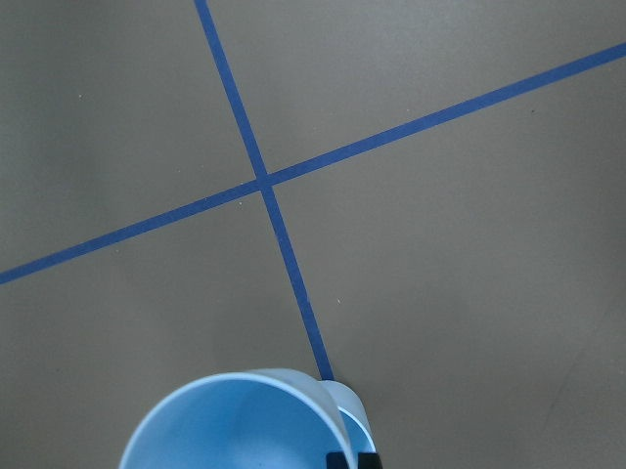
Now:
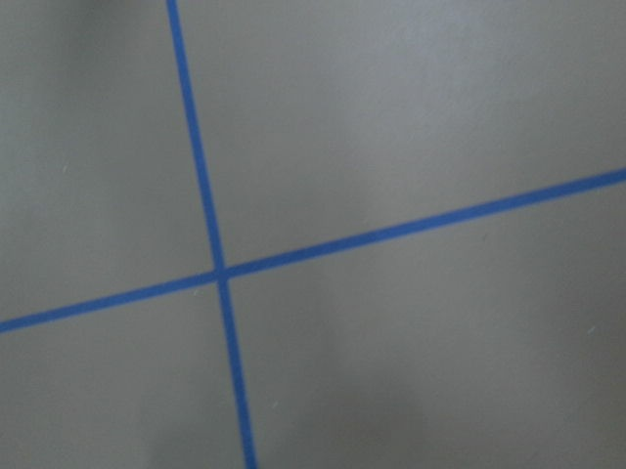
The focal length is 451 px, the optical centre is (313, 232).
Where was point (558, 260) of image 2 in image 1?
[585, 158]
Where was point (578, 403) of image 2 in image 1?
[614, 292]
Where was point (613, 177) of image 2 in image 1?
out of view
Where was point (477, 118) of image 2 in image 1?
[496, 24]
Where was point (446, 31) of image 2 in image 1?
out of view
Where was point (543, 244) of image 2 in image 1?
[570, 144]
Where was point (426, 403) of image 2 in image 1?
[468, 309]
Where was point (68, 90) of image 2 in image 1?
[67, 37]
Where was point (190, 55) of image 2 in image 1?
out of view
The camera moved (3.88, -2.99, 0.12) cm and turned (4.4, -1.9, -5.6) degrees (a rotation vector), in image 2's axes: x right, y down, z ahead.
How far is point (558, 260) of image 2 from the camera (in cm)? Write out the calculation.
Same point in image 1: (585, 158)
Lens distortion: small
With the camera's turn undone = (585, 158) rotated by (-4.4, 1.9, 5.6) degrees = (608, 220)
Disparity in x = 608 − 558 = 50 px
Pixels from centre = 608 − 313 = 295 px
Depth = (focal length × move right − pixels from centre × move ahead) ÷ disparity = (451 × 3.88 − 295 × 0.12) ÷ 50 = (1749.88 − 35.4) ÷ 50 = 1714.48 ÷ 50 = 34.3 cm
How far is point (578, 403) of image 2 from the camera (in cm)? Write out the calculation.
Same point in image 1: (614, 292)
Lens distortion: small
With the camera's turn undone = (614, 292) rotated by (-4.4, 1.9, 5.6) degrees = (632, 361)
Disparity in x = 632 − 578 = 54 px
Pixels from centre = 632 − 313 = 319 px
Depth = (focal length × move right − pixels from centre × move ahead) ÷ disparity = (451 × 3.88 − 319 × 0.12) ÷ 54 = (1749.88 − 38.28) ÷ 54 = 1711.6 ÷ 54 = 31.7 cm
